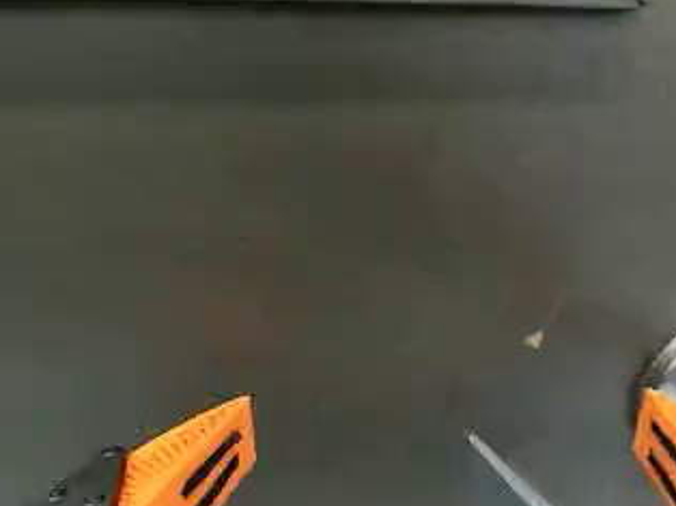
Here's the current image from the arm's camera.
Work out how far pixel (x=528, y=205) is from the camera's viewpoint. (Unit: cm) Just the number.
17.6
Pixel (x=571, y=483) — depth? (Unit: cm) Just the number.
21.4
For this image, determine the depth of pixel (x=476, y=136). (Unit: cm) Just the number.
17.0
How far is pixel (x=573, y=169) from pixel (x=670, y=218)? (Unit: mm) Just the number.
45
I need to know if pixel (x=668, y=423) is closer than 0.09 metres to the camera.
no
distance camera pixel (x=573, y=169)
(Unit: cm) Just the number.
17.1
